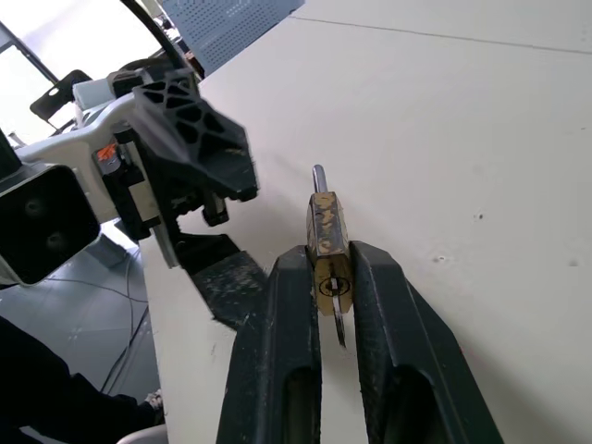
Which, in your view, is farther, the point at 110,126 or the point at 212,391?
the point at 212,391

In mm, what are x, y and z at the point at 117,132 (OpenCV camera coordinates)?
(-68, -35, 142)

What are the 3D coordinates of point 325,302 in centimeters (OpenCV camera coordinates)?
(0.9, 2.1, 9.5)

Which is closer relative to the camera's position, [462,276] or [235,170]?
[235,170]

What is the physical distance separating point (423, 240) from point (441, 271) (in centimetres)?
2.4

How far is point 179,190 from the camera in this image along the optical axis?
0.159 meters

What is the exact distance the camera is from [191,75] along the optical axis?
16.6 cm

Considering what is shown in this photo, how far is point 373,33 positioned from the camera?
450mm

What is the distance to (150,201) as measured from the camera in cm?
15.5

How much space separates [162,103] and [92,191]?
5.1cm

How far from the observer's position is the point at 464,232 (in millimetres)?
205

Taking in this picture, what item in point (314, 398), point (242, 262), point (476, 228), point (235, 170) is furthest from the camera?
point (476, 228)

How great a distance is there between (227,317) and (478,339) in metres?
0.115

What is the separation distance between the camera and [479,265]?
0.617 feet

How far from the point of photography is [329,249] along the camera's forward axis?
92mm

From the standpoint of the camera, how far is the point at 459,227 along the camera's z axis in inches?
8.24

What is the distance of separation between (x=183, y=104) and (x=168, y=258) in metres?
0.071

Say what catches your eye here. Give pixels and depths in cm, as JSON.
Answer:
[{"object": "brass padlock", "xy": [326, 243], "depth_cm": 9.3}]
